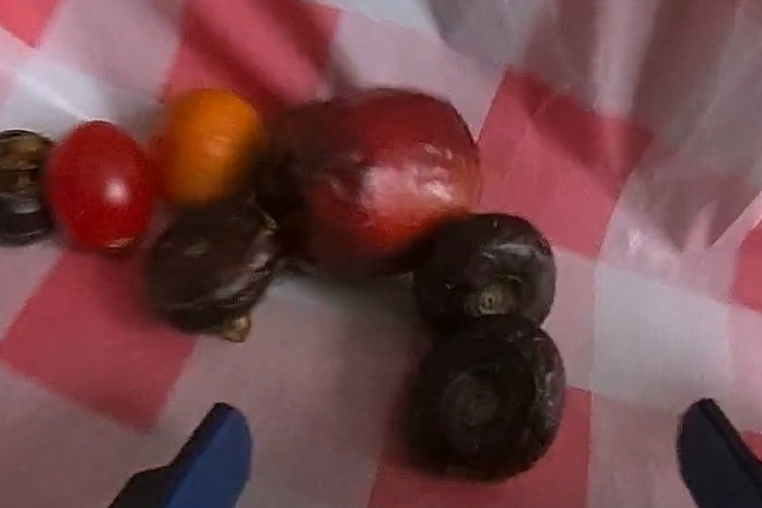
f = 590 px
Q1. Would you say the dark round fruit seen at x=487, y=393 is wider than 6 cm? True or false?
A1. false

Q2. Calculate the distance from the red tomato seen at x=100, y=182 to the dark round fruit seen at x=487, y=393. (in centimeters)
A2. 12.4

